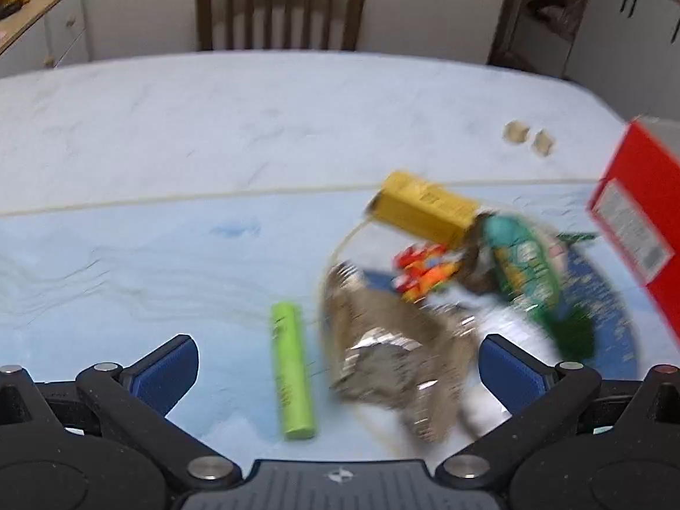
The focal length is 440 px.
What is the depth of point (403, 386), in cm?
21.0
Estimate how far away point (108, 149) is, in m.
0.374
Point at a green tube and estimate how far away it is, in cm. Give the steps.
Location: (291, 370)
Edge pixels: (273, 373), (309, 368)
Size in pixels = √((309 - 273)² + (373 - 368)²) = 36 px
Physical size ≈ 1.9 cm
Depth = focal length × physical size / size in pixels = 440 × 1.9 / 36 = 23.2 cm
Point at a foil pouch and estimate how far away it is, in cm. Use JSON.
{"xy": [391, 346], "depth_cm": 20.3}
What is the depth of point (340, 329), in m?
0.217
